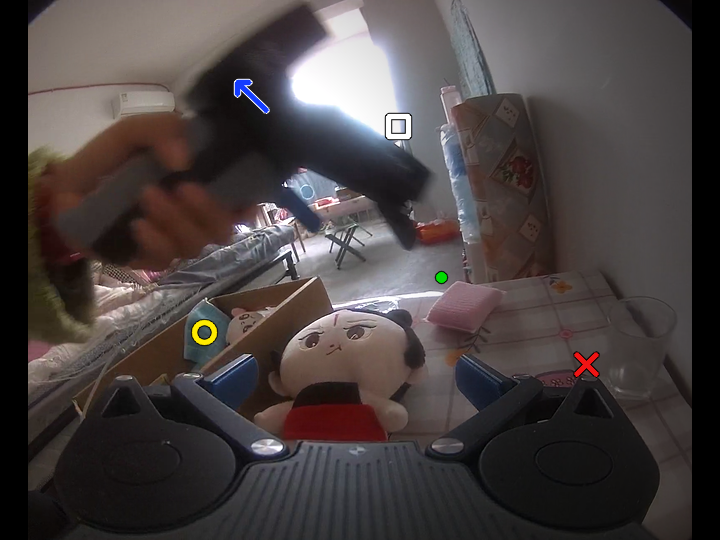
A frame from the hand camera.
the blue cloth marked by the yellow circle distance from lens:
19.7 inches
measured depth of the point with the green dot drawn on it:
65.6 inches
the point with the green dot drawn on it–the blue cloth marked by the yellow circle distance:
54.4 inches
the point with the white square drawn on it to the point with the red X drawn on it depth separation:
81.0 inches
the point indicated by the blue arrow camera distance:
4.6 inches
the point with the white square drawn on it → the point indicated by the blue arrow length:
99.7 inches
